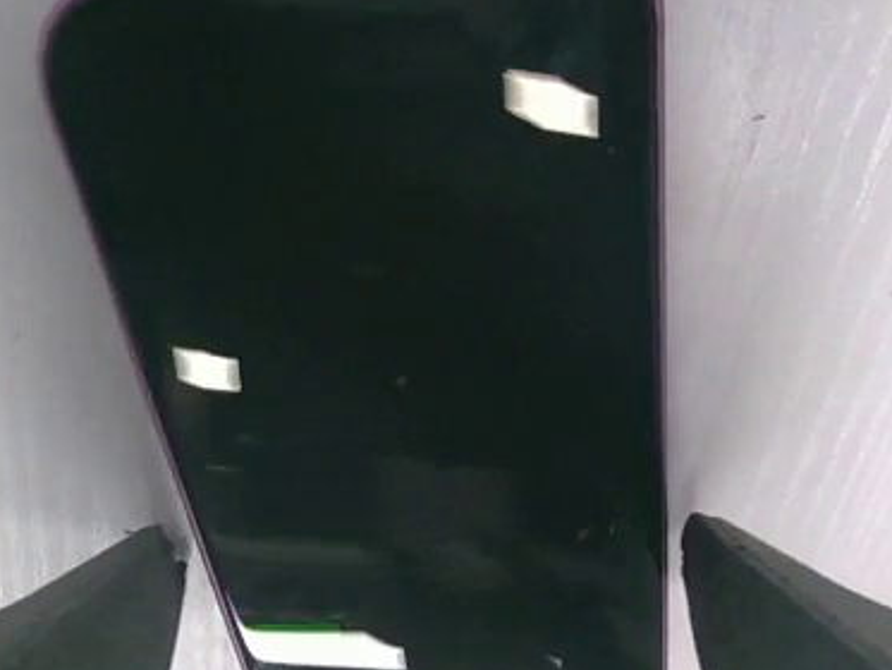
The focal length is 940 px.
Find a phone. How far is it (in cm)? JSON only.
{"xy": [364, 151], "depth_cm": 11.2}
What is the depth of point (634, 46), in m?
0.11
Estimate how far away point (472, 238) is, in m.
0.12
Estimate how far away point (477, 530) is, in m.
0.14
